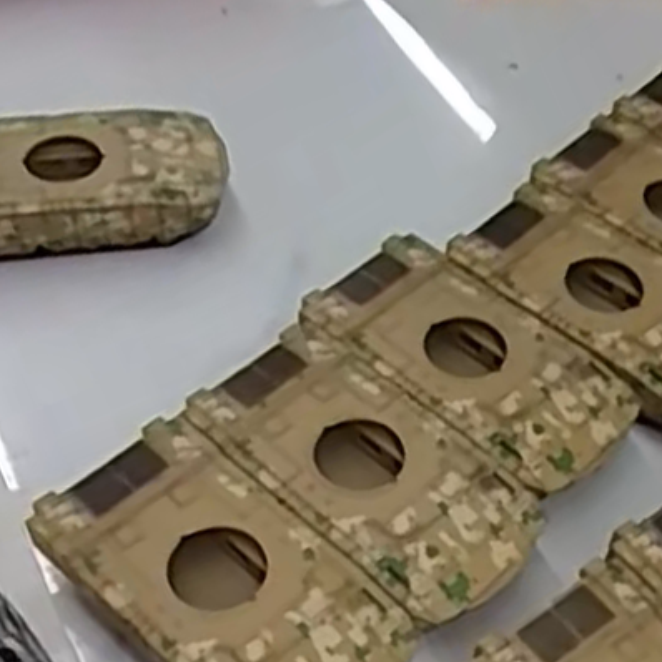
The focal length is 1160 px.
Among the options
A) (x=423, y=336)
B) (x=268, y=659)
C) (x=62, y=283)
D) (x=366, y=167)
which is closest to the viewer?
(x=268, y=659)

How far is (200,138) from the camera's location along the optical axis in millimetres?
404

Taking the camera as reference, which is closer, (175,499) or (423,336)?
(175,499)

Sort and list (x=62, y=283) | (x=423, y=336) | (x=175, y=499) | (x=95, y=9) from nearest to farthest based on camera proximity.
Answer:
(x=175, y=499), (x=423, y=336), (x=62, y=283), (x=95, y=9)

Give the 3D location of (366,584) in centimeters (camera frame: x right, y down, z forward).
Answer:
(0.9, 6.3, 28.5)

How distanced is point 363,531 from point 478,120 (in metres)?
0.472

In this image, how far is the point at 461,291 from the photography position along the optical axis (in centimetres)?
35.6

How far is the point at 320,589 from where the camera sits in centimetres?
28.3

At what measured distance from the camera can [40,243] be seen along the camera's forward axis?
0.387 meters

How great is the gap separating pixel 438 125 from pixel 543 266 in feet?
1.181

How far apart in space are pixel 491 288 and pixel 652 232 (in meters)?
0.060

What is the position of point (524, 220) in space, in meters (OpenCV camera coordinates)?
(0.063, -0.036, 0.378)

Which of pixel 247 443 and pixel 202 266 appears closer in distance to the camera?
pixel 247 443

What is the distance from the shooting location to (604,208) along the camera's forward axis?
385mm

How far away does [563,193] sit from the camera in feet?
1.273

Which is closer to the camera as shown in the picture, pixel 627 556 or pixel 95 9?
pixel 627 556

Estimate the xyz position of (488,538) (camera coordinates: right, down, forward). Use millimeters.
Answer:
(41, 54, 297)

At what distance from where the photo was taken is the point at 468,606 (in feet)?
0.940

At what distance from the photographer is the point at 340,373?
33.1 centimetres

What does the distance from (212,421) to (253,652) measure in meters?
0.070

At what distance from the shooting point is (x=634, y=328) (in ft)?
1.134

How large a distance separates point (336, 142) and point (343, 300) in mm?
367

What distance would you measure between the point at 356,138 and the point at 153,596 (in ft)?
1.521
